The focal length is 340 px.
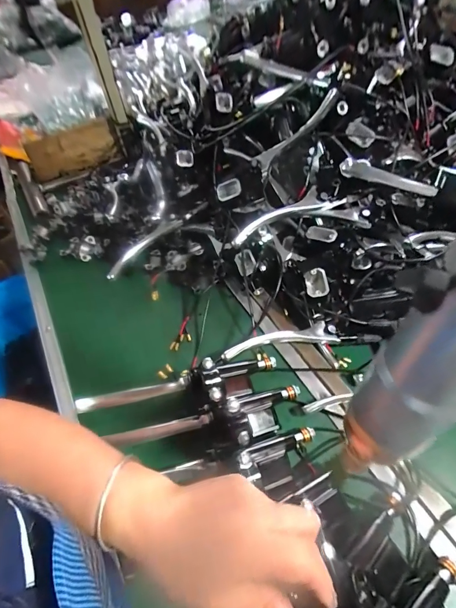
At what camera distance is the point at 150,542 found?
21.1 centimetres

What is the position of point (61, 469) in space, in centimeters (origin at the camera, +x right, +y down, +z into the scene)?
(-12.7, 12.6, 25.8)

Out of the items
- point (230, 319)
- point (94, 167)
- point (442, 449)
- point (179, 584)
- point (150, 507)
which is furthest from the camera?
point (94, 167)

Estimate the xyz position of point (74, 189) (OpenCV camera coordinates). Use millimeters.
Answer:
(-311, -232, 687)

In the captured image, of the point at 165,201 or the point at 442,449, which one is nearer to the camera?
the point at 442,449

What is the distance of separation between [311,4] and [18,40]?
6.482 ft

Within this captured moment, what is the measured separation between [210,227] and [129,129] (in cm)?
33.0

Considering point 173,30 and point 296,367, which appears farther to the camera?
point 173,30

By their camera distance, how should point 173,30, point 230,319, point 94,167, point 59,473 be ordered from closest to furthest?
1. point 59,473
2. point 230,319
3. point 94,167
4. point 173,30

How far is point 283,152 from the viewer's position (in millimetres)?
485

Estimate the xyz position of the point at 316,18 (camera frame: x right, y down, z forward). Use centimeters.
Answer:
(12.7, -40.9, 48.6)

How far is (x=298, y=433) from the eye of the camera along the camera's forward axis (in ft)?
1.154

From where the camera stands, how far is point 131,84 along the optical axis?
0.840 metres

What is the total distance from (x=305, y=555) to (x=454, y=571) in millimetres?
168

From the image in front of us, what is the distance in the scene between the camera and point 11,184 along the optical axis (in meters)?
0.759

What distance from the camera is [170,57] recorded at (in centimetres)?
88.7

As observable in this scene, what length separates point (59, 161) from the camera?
0.708 m

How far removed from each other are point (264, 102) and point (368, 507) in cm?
53.1

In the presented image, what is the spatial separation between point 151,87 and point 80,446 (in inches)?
30.20

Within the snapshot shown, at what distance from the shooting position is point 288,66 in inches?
20.24

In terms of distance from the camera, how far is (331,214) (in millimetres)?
457

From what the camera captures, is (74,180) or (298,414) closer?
(298,414)

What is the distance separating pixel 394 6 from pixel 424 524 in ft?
2.251
